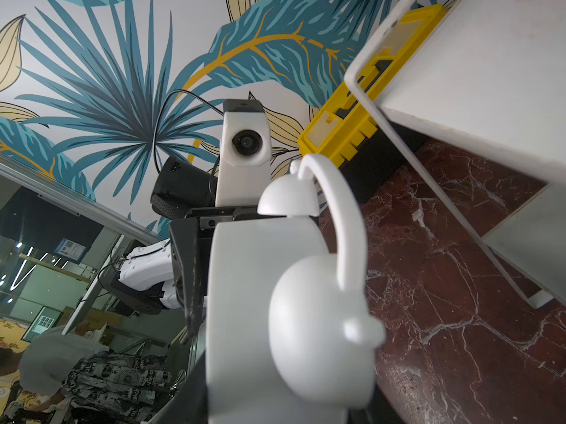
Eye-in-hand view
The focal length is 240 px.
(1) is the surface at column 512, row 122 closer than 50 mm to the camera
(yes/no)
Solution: No
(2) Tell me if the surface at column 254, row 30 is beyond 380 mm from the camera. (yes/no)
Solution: Yes
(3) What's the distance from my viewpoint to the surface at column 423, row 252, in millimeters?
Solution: 421 mm
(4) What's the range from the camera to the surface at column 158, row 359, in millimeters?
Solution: 2415 mm
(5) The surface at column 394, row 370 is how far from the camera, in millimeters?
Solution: 75 mm
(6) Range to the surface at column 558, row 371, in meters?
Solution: 0.260 m
